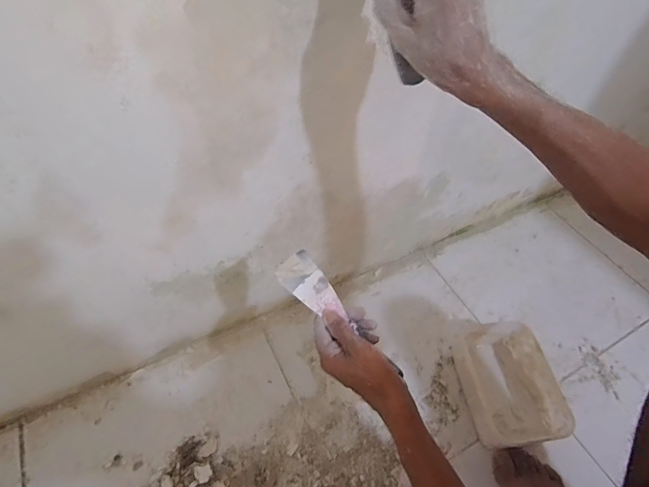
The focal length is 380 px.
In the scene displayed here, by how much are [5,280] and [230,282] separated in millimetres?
282

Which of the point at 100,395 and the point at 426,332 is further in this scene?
the point at 426,332

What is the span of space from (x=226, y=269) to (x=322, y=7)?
38.5cm

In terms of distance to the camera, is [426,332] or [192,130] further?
[426,332]

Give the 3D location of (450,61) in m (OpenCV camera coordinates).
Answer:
(0.103, -0.149, 0.308)

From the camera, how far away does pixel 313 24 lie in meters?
0.38

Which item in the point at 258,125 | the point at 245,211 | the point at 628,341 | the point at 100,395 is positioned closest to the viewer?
the point at 258,125

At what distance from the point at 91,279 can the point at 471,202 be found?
28.19 inches

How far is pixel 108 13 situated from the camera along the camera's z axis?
1.003 feet

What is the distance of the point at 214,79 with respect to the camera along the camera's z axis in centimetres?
38.0

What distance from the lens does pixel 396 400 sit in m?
0.39

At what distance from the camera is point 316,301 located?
458 millimetres

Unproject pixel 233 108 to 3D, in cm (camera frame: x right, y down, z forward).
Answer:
(-9.6, -14.4, 40.9)

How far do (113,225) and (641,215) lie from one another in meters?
0.52

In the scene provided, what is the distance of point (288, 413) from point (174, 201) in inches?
16.06

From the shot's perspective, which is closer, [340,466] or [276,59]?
[276,59]

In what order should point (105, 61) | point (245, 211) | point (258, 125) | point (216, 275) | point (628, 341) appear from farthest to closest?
point (628, 341) → point (216, 275) → point (245, 211) → point (258, 125) → point (105, 61)

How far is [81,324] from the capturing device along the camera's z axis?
0.55m

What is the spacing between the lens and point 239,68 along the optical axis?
382 mm

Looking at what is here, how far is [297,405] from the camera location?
66.3 cm

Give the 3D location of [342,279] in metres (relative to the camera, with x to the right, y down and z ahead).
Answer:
(0.037, 0.075, 0.785)

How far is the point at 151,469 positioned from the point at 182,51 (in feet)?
1.93

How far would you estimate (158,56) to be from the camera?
0.34 m
